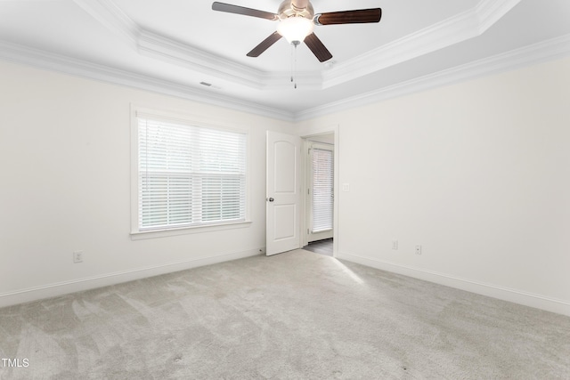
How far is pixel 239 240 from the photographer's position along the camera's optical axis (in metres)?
4.34

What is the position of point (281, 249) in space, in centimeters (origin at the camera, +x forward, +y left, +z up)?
(466, 5, -104)

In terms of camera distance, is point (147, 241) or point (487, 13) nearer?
point (487, 13)

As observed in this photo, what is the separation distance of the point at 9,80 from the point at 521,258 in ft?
17.6

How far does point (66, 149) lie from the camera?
2875 millimetres

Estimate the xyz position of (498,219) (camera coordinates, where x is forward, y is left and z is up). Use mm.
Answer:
(2834, -2266, -312)

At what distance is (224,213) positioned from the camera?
4227 millimetres

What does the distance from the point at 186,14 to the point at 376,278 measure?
358 centimetres

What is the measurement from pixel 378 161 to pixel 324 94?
1268mm

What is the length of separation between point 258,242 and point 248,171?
123cm

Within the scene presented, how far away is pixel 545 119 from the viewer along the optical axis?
2.56 meters

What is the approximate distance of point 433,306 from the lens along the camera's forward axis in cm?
263

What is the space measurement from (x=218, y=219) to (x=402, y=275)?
274cm

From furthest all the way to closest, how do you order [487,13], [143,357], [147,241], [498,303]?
1. [147,241]
2. [498,303]
3. [487,13]
4. [143,357]

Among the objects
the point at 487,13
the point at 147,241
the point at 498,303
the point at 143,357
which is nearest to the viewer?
the point at 143,357

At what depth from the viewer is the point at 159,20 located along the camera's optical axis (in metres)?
2.53

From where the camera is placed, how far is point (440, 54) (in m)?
2.77

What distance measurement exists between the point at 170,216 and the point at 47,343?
1.84m

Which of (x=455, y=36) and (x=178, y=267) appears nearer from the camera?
(x=455, y=36)

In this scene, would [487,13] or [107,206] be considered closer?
[487,13]

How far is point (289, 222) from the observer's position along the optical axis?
476cm

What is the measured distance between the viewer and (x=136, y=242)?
11.0 ft

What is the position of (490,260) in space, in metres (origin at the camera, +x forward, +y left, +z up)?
(2.88, -2.22, -0.76)
